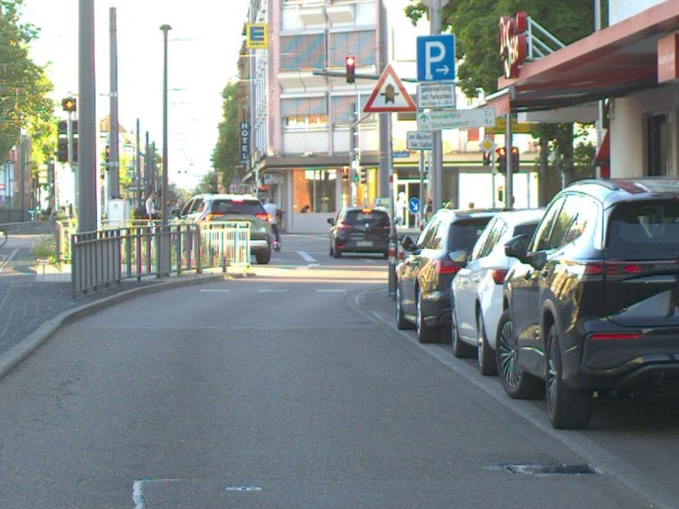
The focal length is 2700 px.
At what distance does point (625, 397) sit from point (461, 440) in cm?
112

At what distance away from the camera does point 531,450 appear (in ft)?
55.5

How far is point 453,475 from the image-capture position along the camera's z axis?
15.5m

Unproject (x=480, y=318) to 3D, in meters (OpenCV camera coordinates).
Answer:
(1.36, 0.62, 26.25)

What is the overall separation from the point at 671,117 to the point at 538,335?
2091 cm

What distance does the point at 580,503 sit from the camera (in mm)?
13840

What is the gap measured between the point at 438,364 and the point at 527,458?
933 cm

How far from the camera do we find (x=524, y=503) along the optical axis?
13.9m

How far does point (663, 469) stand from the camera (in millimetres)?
15539

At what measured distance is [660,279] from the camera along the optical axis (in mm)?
16943

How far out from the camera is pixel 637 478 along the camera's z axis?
1517 centimetres

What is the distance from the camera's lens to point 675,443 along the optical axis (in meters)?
17.1

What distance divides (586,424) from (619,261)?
108 cm

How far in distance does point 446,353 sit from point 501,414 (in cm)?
759

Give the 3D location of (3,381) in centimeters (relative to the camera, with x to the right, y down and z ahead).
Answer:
(-275, 104, 2206)

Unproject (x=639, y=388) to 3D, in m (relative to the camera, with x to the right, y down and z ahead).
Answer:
(1.89, 0.84, 17.10)

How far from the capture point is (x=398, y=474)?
1535cm
